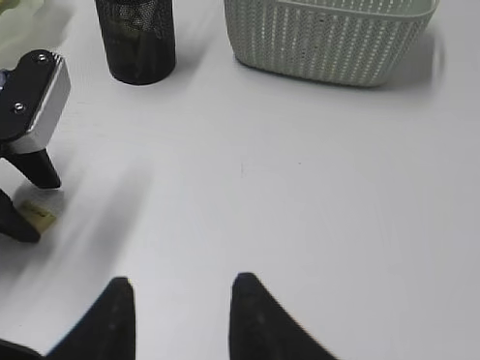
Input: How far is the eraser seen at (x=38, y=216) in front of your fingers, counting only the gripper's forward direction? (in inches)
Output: 10.6
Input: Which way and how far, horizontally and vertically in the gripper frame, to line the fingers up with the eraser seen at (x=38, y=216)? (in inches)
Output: left by 4.6, down by 3.7
